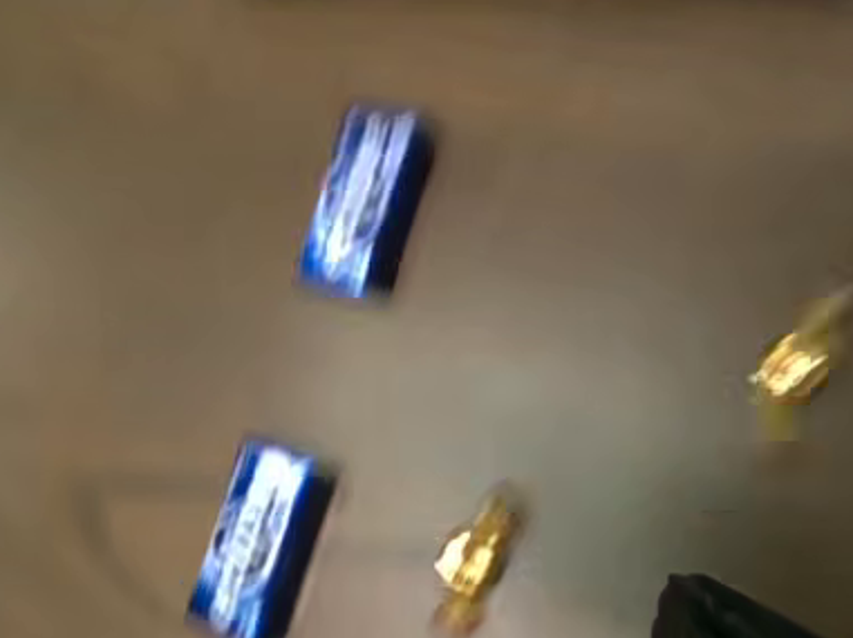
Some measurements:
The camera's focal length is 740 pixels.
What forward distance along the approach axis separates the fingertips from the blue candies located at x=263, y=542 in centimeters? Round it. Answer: 14 centimeters
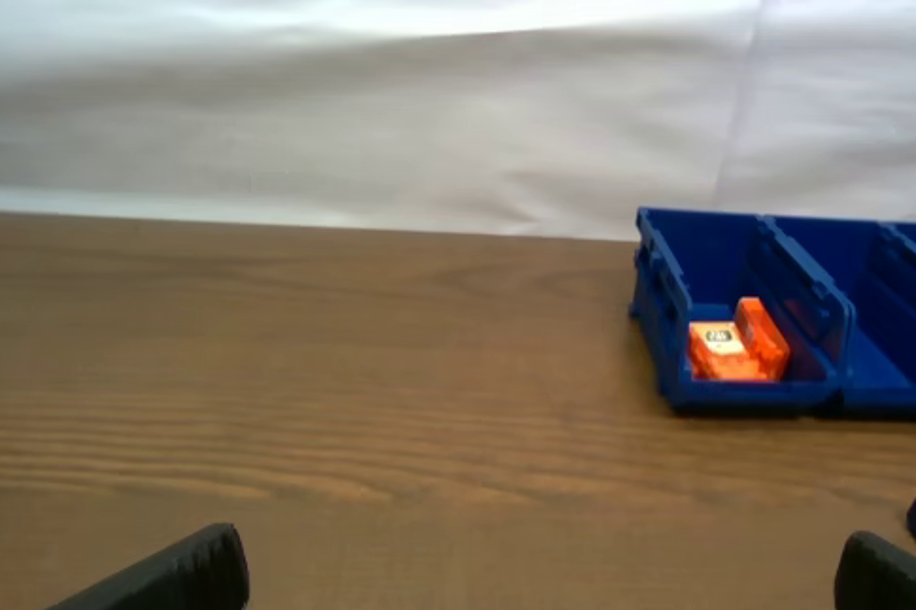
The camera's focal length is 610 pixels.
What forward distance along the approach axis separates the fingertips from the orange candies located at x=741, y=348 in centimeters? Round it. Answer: 29 centimeters
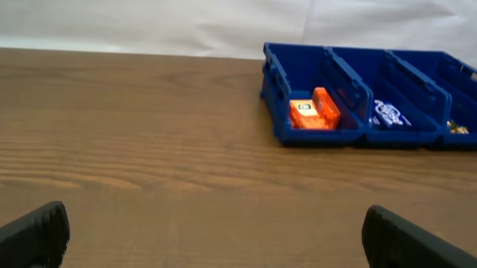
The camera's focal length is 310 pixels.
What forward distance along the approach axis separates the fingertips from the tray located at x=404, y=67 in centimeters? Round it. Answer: 35 centimeters
